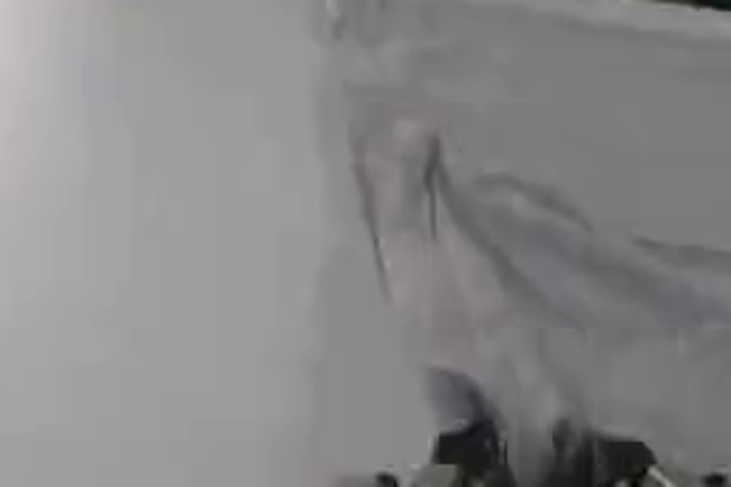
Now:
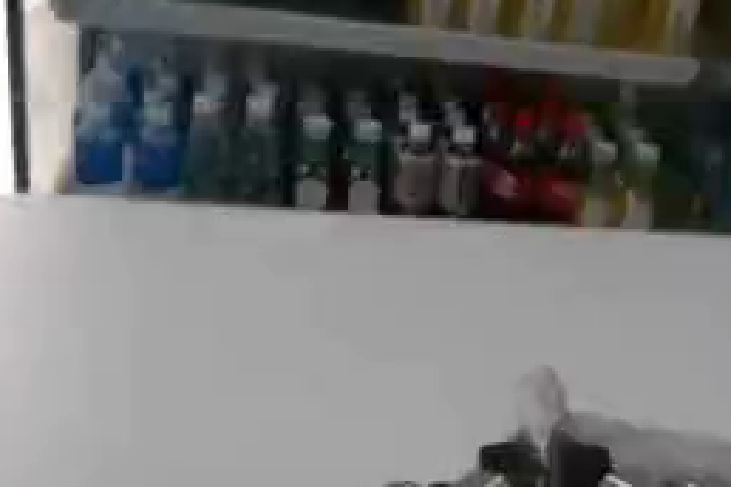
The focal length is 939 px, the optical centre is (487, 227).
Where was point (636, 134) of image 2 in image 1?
out of view
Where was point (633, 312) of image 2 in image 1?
[638, 72]
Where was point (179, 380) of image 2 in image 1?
[109, 79]
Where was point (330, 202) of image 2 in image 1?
hidden
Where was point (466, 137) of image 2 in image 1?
out of view
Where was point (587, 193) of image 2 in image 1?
hidden
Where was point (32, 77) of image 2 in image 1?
out of view
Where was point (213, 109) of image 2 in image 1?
out of view
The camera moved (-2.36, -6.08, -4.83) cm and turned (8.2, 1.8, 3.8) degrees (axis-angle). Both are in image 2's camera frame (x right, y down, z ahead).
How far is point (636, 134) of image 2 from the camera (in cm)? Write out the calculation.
Same point in image 1: out of view, so can't triangulate
Depth: about 149.5 cm
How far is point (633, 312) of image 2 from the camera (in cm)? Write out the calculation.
Same point in image 1: (638, 72)
Lens distortion: small
With the camera's turn undone = (638, 72) rotated by (-8.2, -1.8, -3.8) degrees = (600, 200)
Shift in y = 200 - 312 = -112 px
Pixels from centre = 200 - 227 = -27 px
Depth = (focal length * move down - pixels from centre * move ahead) / shift = (939 * (-6.08) - (-27) * (-4.83)) / (-112) = (-5709.12 - 130.41) / (-112) = -5839.53 / (-112) = 52.1 cm
